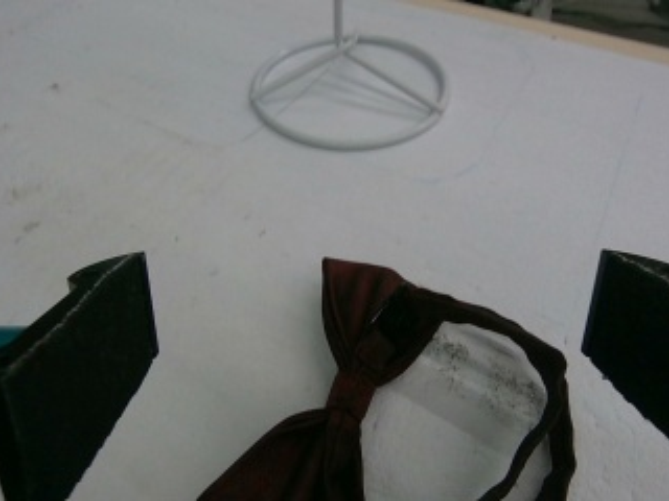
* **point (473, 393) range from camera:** 7 inches
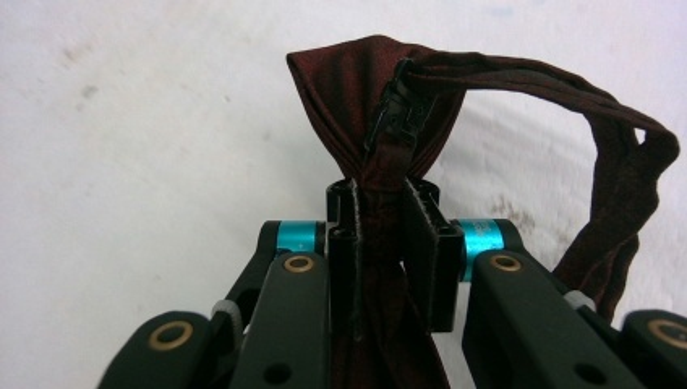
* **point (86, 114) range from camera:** 7 inches
